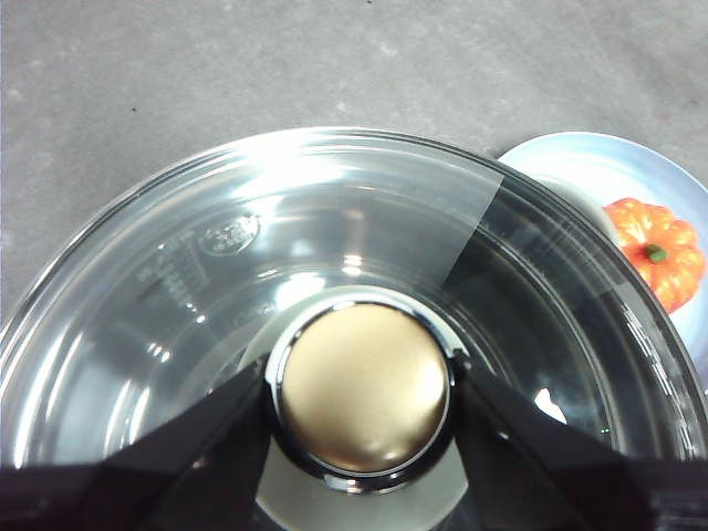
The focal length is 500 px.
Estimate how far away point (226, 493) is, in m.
0.092
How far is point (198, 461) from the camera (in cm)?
8.1
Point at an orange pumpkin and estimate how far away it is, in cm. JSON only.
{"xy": [659, 242], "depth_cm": 31.0}
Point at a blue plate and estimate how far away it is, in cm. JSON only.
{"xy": [611, 168], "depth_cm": 39.3}
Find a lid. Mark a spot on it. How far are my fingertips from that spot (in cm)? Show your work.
Where the fingertips would meet: pixel (366, 386), depth ≈ 12.3 cm
Lid: pixel (267, 229), depth ≈ 19.7 cm
Ahead = object depth - fingertip depth = 19.7 - 12.3 = 7.4 cm
Right of the fingertips ≈ -3.8 cm
Down from the fingertips ≈ -4.4 cm
Total distance = √(ahead² + right² + down²) = √(7.4² + (-3.8)² + (-4.4)²) = 9.4 cm
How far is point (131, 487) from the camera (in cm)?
6.2
